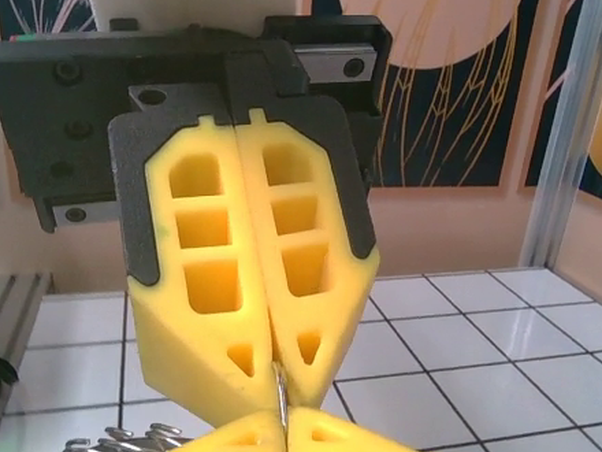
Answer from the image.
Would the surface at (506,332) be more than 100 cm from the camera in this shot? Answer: No
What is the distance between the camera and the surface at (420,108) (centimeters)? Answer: About 73.6 cm from the camera.
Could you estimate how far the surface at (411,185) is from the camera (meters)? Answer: I'd say 0.772 m.
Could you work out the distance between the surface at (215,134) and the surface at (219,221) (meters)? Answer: Around 0.020 m.
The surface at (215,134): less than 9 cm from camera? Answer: No
